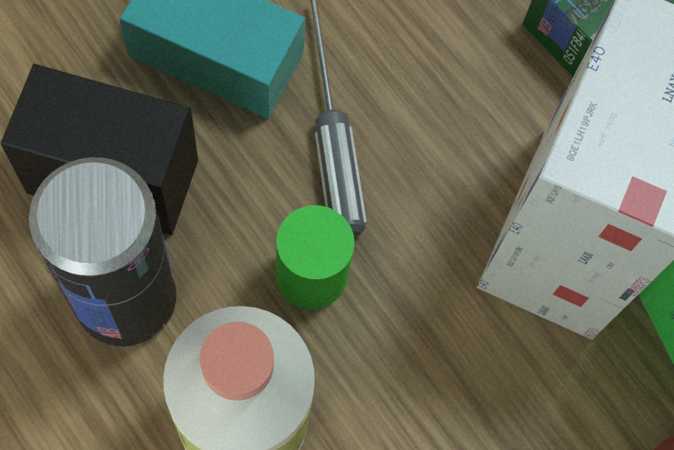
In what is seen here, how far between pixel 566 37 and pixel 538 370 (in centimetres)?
18.3

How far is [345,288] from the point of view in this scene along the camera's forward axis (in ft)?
2.134

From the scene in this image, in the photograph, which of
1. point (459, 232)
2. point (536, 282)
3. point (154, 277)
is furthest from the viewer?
point (459, 232)

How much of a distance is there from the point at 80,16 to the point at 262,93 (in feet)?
0.407

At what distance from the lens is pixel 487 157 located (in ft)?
2.230

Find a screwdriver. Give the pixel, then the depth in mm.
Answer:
(337, 152), 655 mm

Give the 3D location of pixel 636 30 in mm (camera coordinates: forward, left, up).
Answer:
(527, -128, 83)

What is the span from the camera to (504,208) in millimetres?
670

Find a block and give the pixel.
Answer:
(219, 46)

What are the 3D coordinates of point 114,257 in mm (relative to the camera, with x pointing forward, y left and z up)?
(510, 92, -14)

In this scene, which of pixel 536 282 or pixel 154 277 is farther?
pixel 536 282

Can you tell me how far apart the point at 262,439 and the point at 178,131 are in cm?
16.3

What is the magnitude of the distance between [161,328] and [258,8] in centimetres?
17.6

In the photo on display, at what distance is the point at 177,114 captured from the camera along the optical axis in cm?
60.2

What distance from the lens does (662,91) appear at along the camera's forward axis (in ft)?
1.699

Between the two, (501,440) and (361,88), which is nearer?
(501,440)

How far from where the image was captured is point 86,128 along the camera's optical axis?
1.960ft

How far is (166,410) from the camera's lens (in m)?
0.624

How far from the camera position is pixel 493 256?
2.024 feet
